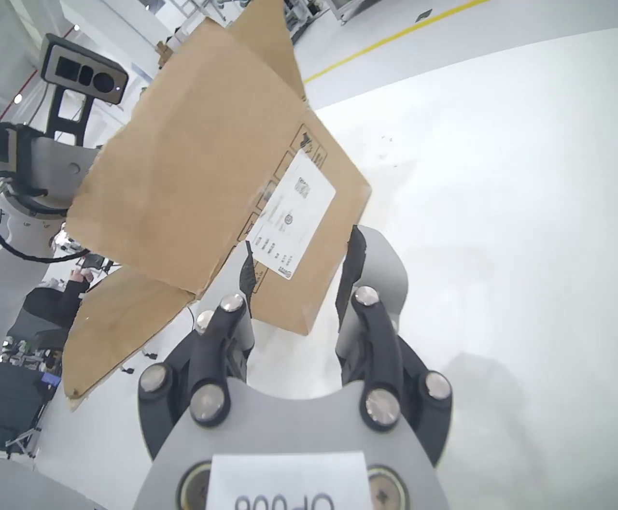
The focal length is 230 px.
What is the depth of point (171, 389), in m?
0.07
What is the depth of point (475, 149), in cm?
25.7
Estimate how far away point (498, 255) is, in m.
0.20
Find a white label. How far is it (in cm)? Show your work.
Position in the image: (280, 236)
Endpoints: (264, 264), (320, 170)
Apparent size = √((320 − 264)² + (264 − 170)²) = 109 px
True size ≈ 12.6 cm
Depth = focal length × true size ÷ apparent size = 230 × 12.6 ÷ 109 = 26.6 cm
